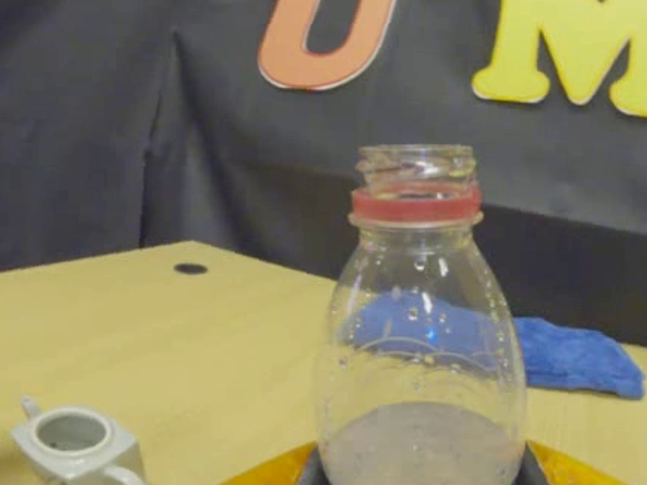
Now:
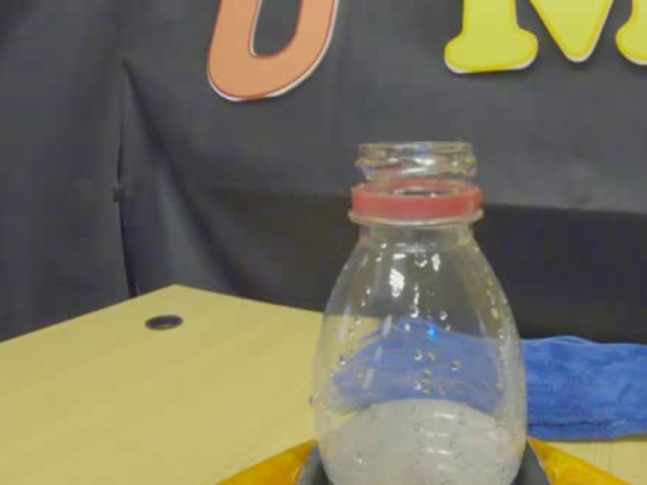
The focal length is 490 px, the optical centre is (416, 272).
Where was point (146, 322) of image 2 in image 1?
[174, 266]
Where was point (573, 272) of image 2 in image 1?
[545, 269]
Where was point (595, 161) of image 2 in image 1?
[577, 183]
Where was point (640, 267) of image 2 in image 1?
[599, 270]
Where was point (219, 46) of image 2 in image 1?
[272, 37]
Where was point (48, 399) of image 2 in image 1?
[92, 318]
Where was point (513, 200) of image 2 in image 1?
[509, 203]
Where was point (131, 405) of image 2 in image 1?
[176, 328]
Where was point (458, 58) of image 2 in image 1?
[483, 86]
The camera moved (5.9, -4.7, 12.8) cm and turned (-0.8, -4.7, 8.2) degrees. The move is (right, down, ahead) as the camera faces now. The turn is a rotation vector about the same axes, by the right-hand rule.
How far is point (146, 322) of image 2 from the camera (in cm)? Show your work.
Same point in image 1: (174, 266)
Lens distortion: too large to triangulate
Depth ≈ 63.9 cm
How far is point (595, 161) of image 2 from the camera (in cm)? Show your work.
Same point in image 1: (577, 183)
Lens distortion: too large to triangulate
Depth ≈ 50.9 cm
